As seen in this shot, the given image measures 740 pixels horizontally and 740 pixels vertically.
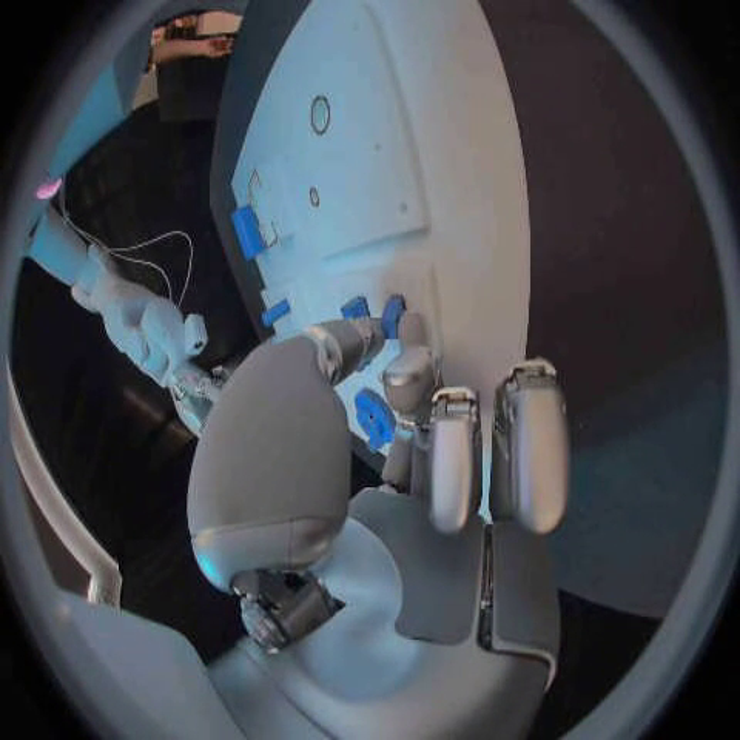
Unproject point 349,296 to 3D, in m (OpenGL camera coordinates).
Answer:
(-0.019, 0.049, -0.168)

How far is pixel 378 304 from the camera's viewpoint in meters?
0.147

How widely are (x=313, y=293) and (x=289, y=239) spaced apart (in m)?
0.058

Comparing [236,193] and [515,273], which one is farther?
[236,193]

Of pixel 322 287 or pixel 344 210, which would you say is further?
pixel 322 287

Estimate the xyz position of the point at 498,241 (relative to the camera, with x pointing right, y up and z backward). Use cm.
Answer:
(6.0, 4.9, -8.1)

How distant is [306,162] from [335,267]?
0.242 feet

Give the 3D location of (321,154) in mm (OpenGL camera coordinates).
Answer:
(-35, 120, -112)

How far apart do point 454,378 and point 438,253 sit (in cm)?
6.7

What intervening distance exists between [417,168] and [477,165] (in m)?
0.031

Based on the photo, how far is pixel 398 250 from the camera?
4.74 inches

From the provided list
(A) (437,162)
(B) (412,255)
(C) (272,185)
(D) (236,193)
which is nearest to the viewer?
(A) (437,162)

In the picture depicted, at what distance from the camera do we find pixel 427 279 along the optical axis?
0.367 ft

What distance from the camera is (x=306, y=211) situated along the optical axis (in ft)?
0.501

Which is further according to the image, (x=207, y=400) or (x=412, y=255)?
(x=207, y=400)

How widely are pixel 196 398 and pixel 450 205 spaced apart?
0.390m

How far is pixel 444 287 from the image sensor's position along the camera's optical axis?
0.112m

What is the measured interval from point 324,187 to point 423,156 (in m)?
0.077

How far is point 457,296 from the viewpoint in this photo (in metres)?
0.109

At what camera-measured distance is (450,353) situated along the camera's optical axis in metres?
0.130

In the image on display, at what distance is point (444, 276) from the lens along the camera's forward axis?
0.109 m

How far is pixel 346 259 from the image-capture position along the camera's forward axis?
6.10 inches

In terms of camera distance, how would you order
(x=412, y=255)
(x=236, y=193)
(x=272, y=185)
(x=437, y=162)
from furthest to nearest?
1. (x=236, y=193)
2. (x=272, y=185)
3. (x=412, y=255)
4. (x=437, y=162)
